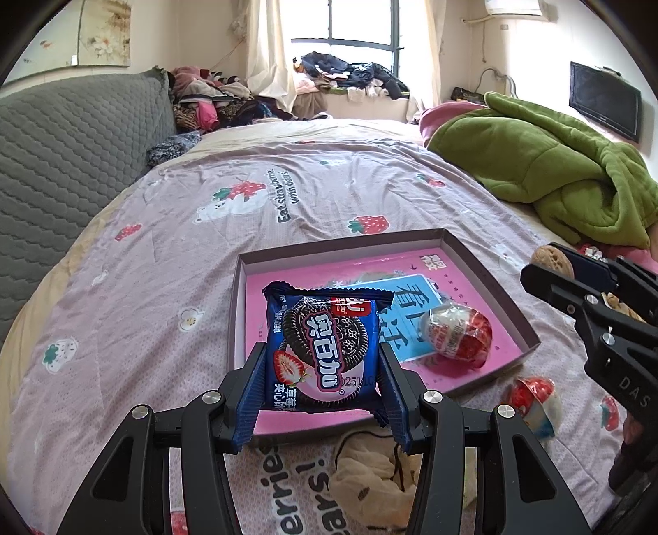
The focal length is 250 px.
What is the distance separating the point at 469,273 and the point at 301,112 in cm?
249.2

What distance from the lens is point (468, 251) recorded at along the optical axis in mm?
307

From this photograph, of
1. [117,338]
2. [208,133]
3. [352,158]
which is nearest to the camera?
[117,338]

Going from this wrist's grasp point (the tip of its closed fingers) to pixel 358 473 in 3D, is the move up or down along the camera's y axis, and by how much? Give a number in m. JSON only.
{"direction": "down", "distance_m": 0.082}

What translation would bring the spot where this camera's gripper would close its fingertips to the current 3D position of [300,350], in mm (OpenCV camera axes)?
(-10, -5, -22)

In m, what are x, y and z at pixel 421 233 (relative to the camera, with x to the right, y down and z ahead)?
(0.141, -0.071, 0.347)

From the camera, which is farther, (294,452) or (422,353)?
(422,353)

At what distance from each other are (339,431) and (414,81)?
338.5 centimetres

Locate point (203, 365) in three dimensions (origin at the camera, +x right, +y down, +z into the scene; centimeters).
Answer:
(-12.1, 8.3, 22.3)

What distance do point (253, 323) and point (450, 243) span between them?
0.956ft

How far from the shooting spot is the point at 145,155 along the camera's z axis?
33.75 inches

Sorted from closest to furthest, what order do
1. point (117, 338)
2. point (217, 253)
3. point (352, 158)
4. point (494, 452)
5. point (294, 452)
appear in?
1. point (494, 452)
2. point (294, 452)
3. point (117, 338)
4. point (217, 253)
5. point (352, 158)

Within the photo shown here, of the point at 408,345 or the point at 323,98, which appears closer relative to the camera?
the point at 408,345

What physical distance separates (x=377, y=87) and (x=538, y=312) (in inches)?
112.05

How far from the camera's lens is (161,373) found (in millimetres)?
208

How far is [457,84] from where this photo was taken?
203.6 cm

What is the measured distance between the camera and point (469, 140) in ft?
1.93

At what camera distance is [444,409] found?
0.07 metres

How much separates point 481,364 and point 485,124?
70.3 centimetres

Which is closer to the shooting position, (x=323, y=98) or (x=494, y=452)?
(x=494, y=452)

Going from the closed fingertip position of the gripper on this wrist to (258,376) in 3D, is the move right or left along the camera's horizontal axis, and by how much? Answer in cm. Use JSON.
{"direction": "left", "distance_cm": 2.7}

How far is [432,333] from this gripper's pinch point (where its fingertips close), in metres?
0.13

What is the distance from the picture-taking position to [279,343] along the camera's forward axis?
10.9cm

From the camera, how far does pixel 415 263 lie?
33.2cm

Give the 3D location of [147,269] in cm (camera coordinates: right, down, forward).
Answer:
(-27.9, -2.0, 32.7)

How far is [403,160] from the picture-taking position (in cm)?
64.5
